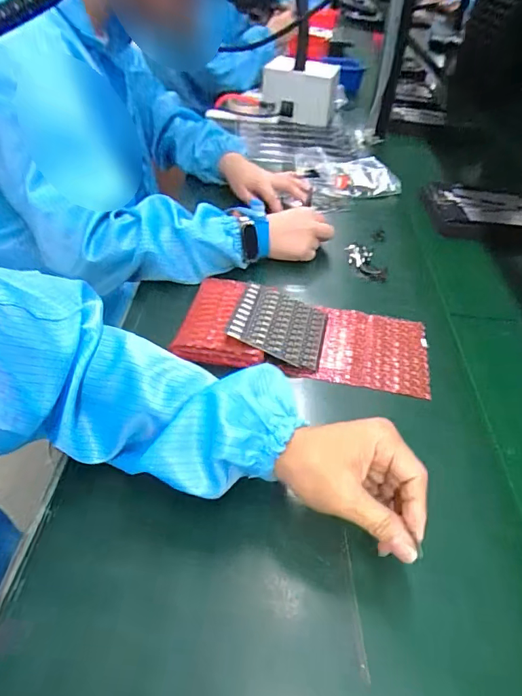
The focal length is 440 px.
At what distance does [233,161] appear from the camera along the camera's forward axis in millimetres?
755

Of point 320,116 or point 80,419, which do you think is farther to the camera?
point 320,116

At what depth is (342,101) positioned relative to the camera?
119.0 centimetres

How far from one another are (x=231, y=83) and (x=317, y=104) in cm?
37.5

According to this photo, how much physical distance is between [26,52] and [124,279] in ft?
0.858

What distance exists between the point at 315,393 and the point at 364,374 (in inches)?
2.22

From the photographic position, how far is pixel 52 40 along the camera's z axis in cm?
54.2

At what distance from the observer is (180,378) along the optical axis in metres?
0.335

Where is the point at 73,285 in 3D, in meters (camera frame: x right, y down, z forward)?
(-0.144, -0.048, 0.358)

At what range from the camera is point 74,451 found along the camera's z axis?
13.60 inches

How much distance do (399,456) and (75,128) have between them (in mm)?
544

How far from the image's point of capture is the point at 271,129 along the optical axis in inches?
40.39

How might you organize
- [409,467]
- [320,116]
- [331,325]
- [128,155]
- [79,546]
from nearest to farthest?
[409,467]
[79,546]
[331,325]
[128,155]
[320,116]

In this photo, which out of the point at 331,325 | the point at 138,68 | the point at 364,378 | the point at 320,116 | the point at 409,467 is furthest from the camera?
the point at 320,116

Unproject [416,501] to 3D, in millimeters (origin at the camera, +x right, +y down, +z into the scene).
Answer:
(100, 99, 275)

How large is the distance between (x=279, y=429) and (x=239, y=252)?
0.331 metres

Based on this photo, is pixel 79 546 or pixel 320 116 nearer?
pixel 79 546

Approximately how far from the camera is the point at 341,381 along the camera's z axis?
1.496 ft

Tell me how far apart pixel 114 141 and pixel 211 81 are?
811mm

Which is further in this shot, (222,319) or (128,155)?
(128,155)

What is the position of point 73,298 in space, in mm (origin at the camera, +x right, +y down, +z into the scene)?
(-140, -37, 348)

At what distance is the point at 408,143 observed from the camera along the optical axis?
1132mm

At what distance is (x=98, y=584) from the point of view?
32.4 cm
